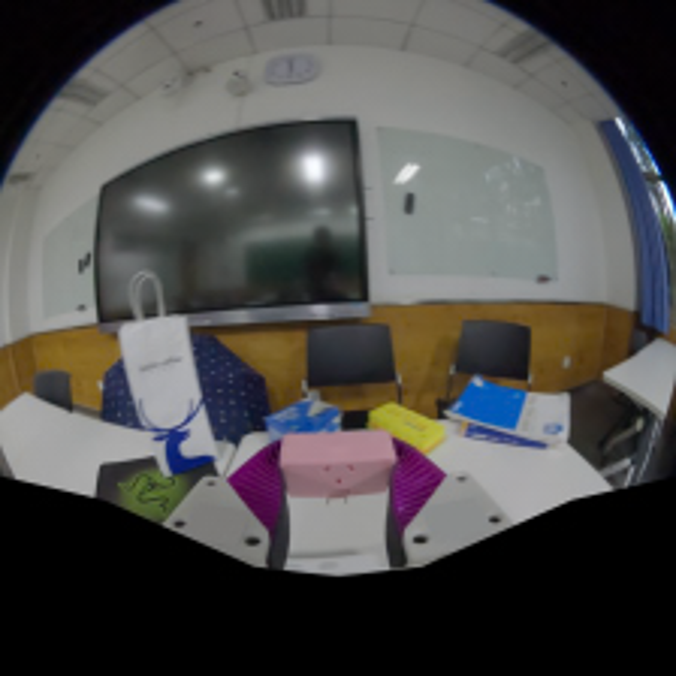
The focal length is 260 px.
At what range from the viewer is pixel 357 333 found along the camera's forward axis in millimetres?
1296

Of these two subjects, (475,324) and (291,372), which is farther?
(291,372)

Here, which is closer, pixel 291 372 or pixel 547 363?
pixel 291 372

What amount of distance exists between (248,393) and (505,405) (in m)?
1.031

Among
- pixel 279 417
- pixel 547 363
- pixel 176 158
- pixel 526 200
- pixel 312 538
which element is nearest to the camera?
pixel 312 538

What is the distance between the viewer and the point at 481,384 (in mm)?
650

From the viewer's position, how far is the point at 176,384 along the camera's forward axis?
15.33 inches

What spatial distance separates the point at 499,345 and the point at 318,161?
1.397m

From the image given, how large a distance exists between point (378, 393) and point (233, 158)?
1704 millimetres

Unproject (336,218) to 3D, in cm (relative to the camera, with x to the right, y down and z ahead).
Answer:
(-1.0, -61.9, 129.0)

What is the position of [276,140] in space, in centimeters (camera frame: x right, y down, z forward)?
(-35.5, -112.1, 116.0)

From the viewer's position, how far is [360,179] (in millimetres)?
1237

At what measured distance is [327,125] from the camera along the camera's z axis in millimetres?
1158

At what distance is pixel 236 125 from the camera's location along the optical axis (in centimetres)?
118.3

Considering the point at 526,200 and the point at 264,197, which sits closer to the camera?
the point at 264,197

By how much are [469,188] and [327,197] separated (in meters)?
0.939

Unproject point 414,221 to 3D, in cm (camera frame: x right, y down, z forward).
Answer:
(45.0, -67.8, 140.7)

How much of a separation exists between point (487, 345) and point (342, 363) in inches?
30.90

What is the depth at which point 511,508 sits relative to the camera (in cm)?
27.3

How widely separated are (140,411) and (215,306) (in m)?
1.132

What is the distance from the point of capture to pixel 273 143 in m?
1.163

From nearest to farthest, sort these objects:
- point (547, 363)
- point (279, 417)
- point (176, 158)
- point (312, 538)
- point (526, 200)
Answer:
point (312, 538)
point (279, 417)
point (176, 158)
point (526, 200)
point (547, 363)

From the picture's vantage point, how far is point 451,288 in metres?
1.525
